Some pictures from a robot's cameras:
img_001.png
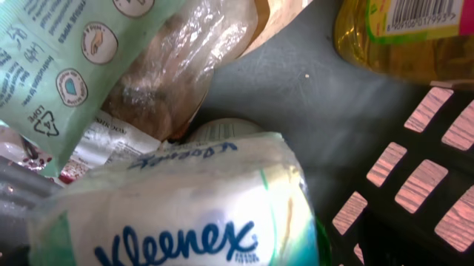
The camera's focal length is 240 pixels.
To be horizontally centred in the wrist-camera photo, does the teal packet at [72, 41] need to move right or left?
right
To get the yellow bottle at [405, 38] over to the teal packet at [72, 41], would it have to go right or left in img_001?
left
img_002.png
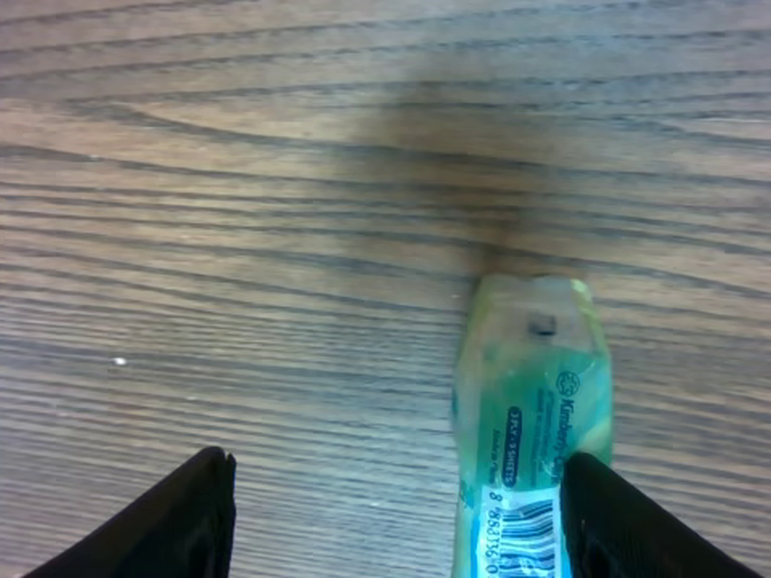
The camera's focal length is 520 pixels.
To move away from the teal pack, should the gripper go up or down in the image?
down
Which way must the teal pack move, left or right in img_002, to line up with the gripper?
left
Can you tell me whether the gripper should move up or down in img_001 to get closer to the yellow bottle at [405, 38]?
up
